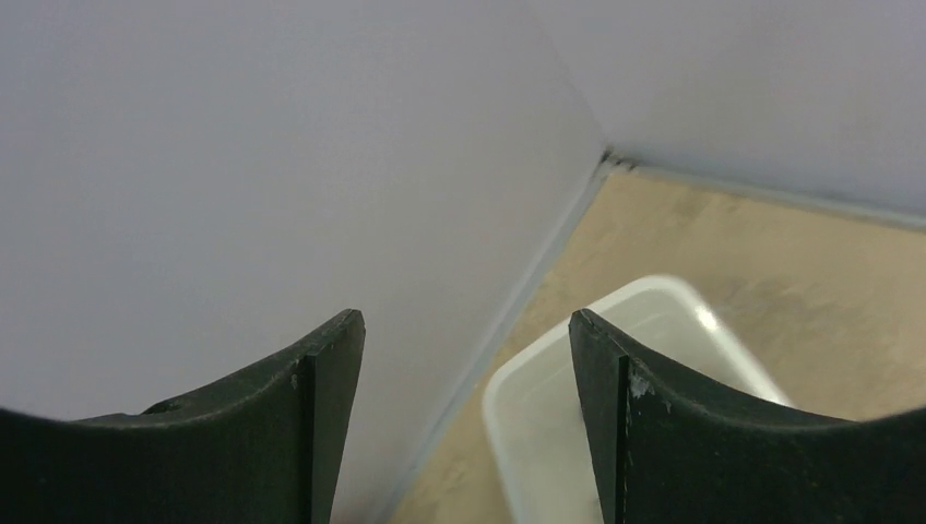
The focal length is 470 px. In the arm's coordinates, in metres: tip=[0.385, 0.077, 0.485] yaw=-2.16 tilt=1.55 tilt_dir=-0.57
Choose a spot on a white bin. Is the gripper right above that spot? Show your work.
White bin: pixel (532, 414)
Going straight down, the gripper lands at: (762, 521)
Gap right in the image ≈ -0.170 m
Gap up in the image ≈ 0.105 m
Image right, in the arm's axes = (cos(yaw), sin(yaw)) = (cos(-2.16), sin(-2.16)) = (-0.556, -0.831)
Image up, in the arm's axes = (-sin(yaw), cos(yaw)) = (0.831, -0.556)
Move = gap right · image right + gap up · image up = -0.170 · (-0.556, -0.831) + 0.105 · (0.831, -0.556) = (0.182, 0.083) m
Goal = tip + move = (0.385, 0.077) + (0.182, 0.083) = (0.567, 0.160) m
Length of the move = √(0.182² + 0.083²) = 0.200 m
Lined up (within 0.02 m)? 0.200 ≥ 0.02, so no
